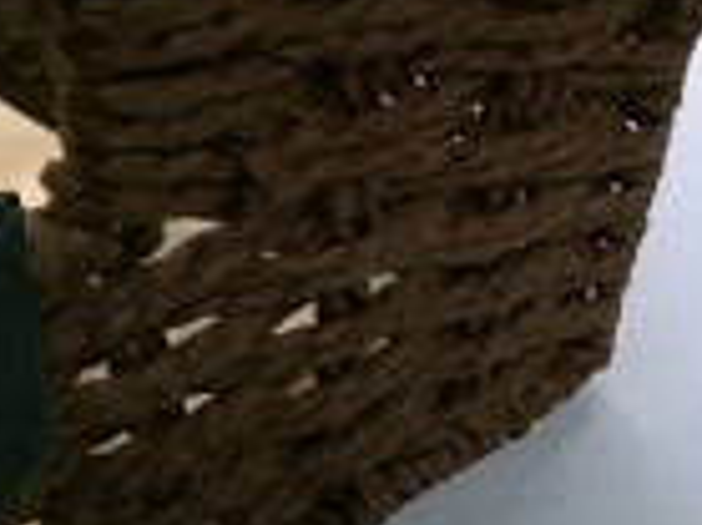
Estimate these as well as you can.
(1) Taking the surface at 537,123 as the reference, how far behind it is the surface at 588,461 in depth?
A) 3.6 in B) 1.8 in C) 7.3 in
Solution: B
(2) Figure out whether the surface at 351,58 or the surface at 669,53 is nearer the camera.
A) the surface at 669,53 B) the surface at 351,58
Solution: B
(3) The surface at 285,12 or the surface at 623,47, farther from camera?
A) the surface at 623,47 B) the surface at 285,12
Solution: A
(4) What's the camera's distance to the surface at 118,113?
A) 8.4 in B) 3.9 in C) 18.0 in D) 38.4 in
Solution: B
